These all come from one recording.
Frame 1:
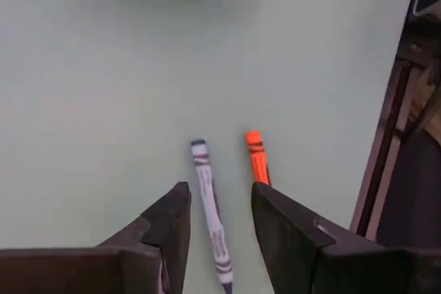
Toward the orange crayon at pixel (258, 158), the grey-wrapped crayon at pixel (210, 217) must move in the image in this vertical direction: up.
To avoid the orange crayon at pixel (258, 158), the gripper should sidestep left.
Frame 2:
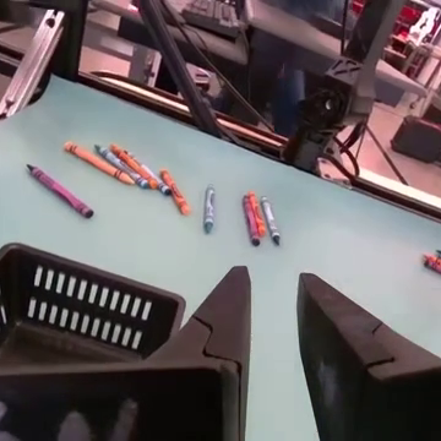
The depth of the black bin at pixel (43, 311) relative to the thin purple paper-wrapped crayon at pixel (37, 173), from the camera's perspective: closer.
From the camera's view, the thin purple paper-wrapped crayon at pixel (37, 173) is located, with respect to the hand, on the left.
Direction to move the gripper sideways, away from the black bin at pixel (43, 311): right.
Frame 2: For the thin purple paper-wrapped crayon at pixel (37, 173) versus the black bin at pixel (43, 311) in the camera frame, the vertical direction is up.
